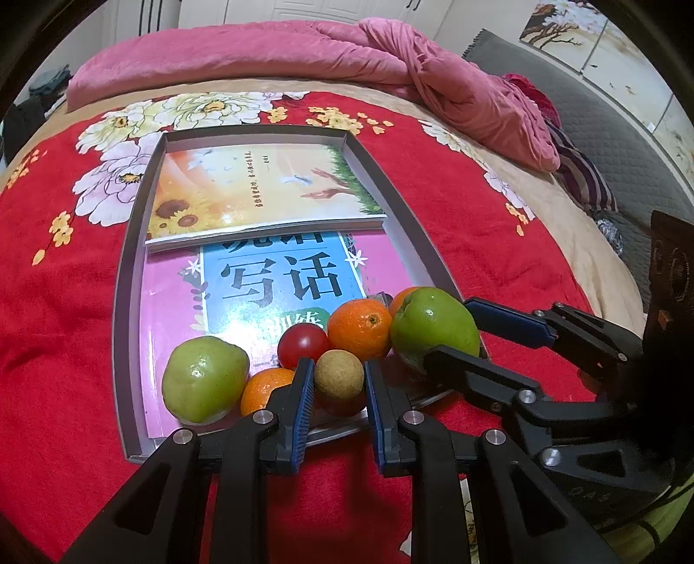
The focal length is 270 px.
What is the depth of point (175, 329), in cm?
14.6
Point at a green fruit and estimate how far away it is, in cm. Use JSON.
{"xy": [206, 372], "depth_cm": 10.7}
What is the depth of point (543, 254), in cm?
30.9
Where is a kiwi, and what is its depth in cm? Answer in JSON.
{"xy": [338, 375], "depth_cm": 11.1}
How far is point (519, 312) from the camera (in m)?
0.128
